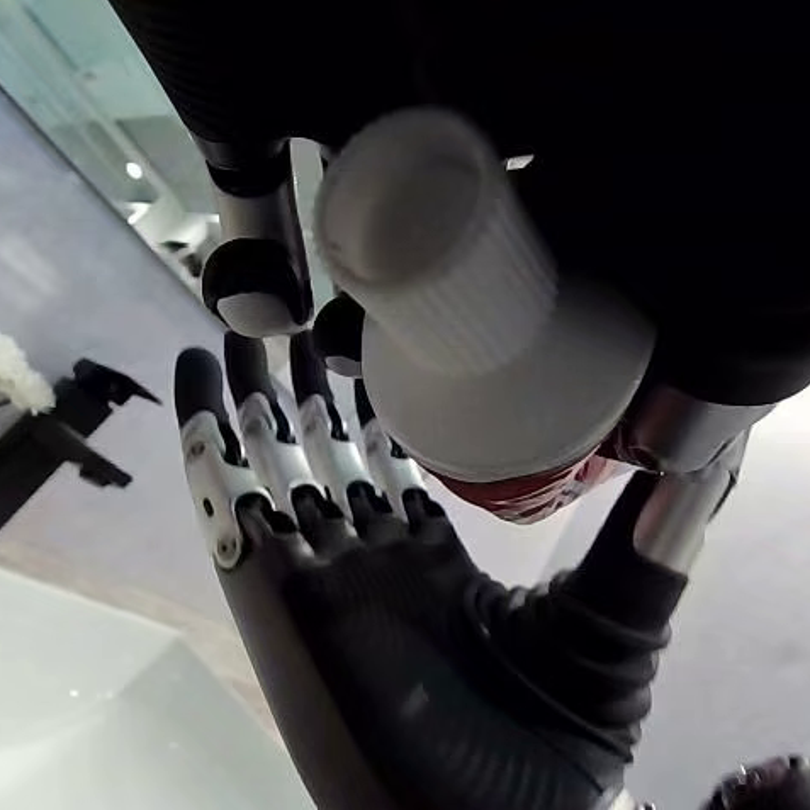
Query: width check, the white ribbed cap at (427, 240) vs 2in: is it wider
Result: No.
Query: How long is the white ribbed cap at (427, 240) please in inches?
Result: 1.3in.
